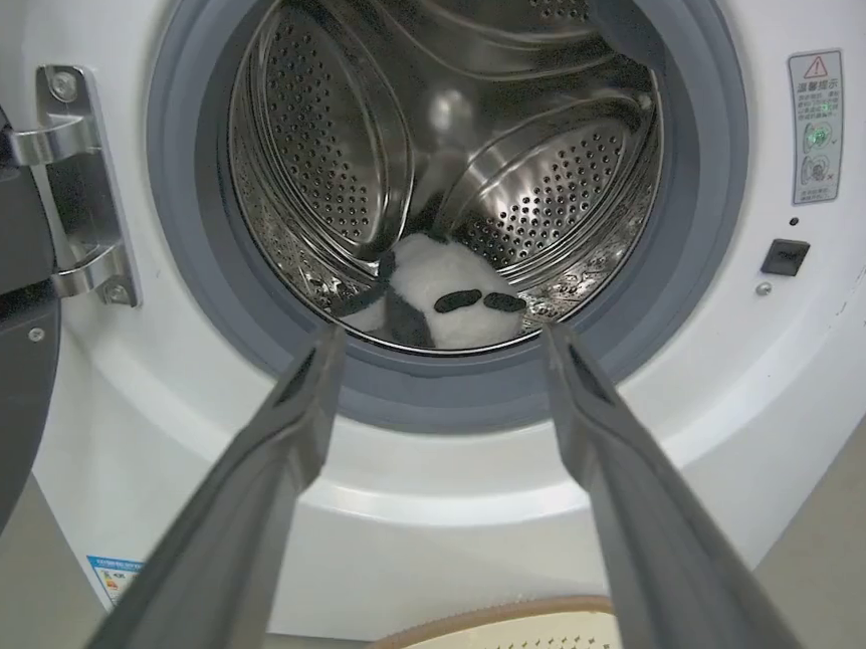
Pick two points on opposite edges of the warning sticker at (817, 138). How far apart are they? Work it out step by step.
Real span ≈ 8.2 cm
Edge pixels: (814, 53), (820, 202)
Apparent span = √((820 - 814)² + (202 - 53)²) = 149 px
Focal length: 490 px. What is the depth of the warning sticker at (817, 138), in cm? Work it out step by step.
Distance = focal length · real span / apparent span = 490 · 8.2 / 149 = 27.0 cm
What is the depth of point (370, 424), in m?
0.371
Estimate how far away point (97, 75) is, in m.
0.253
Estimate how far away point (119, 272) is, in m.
0.305
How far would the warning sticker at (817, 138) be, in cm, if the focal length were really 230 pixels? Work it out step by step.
Distance = focal length · real span / apparent span = 230 · 8.2 / 149 = 12.7 cm
